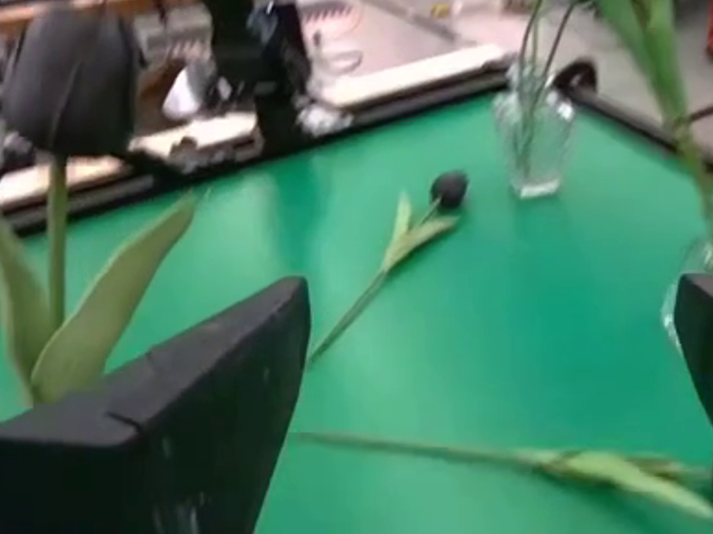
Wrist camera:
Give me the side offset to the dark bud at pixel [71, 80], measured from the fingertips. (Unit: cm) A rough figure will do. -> left 12
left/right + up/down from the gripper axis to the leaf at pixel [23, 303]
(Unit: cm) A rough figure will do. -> left 14 and down 4
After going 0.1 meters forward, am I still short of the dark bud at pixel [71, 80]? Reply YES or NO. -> NO.
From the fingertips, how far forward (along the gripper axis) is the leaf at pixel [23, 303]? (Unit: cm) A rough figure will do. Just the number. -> 7
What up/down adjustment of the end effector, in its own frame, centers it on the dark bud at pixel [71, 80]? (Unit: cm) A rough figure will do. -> up 3
